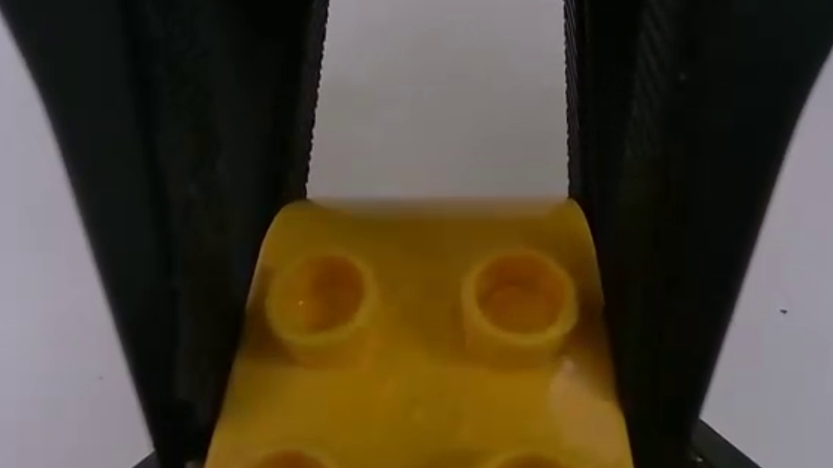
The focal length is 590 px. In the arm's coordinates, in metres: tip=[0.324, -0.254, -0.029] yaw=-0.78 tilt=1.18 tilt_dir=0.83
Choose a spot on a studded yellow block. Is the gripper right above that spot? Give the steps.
Studded yellow block: pixel (425, 370)
Going straight down, the gripper lands at: (439, 422)
Error right in the picture ≈ 0.003 m
Error up in the picture ≈ -0.013 m, after correcting for the viewing angle (in raw pixels, the point is above the landing spot)
Picture right, in the arm's axes = (cos(yaw), sin(yaw)) = (cos(-0.78), sin(-0.78)) = (0.711, -0.703)
Picture up, in the arm's axes = (-sin(yaw), cos(yaw)) = (0.703, 0.711)
Move = error right · picture right + error up · picture up = 0.003 · (0.711, -0.703) + (-0.013) · (0.703, 0.711) = (-0.007, -0.011) m
Target = tip + move = (0.324, -0.254) + (-0.007, -0.011) = (0.317, -0.265) m
Distance to move = √((-0.007)² + (-0.011)²) = 0.013 m
Lined up (within 0.02 m)? 0.013 < 0.02, so yes
